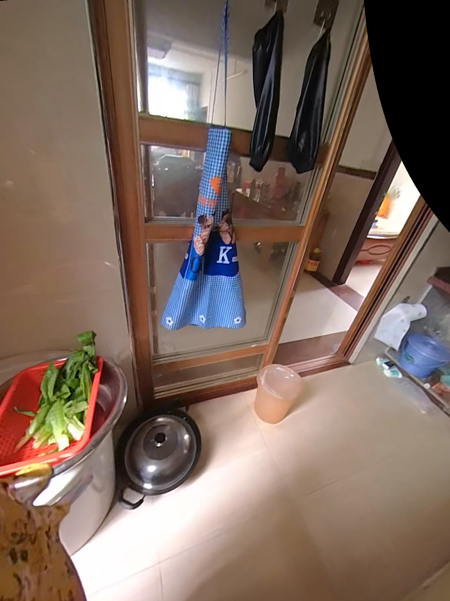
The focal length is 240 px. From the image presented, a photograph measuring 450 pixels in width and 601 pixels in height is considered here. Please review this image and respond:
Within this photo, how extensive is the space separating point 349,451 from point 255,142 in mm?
1511

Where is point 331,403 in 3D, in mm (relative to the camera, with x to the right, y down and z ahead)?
(650, 633, 1499)

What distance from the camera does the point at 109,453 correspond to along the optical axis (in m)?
1.09

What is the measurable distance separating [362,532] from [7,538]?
4.449ft

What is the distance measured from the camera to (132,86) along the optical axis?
24.49 inches

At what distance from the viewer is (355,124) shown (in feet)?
6.97

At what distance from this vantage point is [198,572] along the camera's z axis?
0.88 meters

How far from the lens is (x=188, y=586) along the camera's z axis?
0.85 meters

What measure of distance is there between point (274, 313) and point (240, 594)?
1057 mm

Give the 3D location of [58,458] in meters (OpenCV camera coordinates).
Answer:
(-0.345, 0.327, 0.506)

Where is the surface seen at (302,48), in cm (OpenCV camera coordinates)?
(21.2, -69.2, 67.1)

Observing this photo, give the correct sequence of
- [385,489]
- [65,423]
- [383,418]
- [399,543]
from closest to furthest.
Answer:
[65,423], [399,543], [385,489], [383,418]

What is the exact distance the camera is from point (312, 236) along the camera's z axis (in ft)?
8.61

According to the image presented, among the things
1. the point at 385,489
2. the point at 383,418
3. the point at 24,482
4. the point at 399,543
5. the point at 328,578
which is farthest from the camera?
the point at 383,418

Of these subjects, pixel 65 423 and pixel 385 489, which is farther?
pixel 385 489

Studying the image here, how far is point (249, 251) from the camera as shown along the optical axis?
1947 mm

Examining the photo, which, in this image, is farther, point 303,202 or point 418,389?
point 418,389

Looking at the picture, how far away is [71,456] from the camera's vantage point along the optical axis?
51.6 centimetres

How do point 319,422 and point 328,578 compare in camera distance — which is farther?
point 319,422

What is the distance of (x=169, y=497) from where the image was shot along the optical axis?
1.02 meters

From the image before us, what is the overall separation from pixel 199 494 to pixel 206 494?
0.03 m

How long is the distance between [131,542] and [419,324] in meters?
2.00

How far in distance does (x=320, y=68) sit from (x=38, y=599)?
44.19 inches
